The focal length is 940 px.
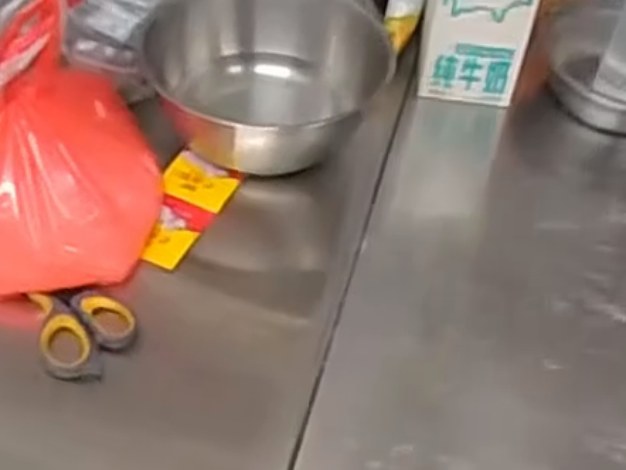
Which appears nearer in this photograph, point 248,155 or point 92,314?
point 92,314

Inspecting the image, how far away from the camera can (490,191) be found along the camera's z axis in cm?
89.4

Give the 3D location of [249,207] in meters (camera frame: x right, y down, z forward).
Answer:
(-0.059, -0.026, 0.889)

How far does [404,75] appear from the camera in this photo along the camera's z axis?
0.946 meters

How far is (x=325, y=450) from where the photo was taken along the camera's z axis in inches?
26.20

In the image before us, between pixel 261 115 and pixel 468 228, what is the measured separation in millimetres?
215

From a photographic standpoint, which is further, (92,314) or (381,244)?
(381,244)

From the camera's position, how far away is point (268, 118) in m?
0.862

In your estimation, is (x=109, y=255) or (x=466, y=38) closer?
(x=109, y=255)

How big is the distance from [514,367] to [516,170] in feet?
0.812

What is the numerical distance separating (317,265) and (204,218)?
167 mm

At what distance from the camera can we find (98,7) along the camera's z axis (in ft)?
2.830

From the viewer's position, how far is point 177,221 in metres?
0.805

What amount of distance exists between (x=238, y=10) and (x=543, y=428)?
48.0 centimetres

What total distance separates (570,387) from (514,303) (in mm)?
89

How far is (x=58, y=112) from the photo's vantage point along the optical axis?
29.14 inches

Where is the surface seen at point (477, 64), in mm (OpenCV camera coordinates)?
(159, -164, 919)

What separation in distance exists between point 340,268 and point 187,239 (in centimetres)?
20.3

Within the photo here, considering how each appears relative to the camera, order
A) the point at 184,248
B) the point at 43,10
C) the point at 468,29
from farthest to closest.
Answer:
the point at 468,29, the point at 184,248, the point at 43,10

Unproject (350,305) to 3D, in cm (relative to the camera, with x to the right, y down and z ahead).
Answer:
(3.0, 5.6, 75.5)

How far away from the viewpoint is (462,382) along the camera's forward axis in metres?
0.720

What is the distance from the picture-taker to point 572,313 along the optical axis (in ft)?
2.545

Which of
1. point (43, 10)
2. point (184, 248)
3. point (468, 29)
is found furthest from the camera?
point (468, 29)
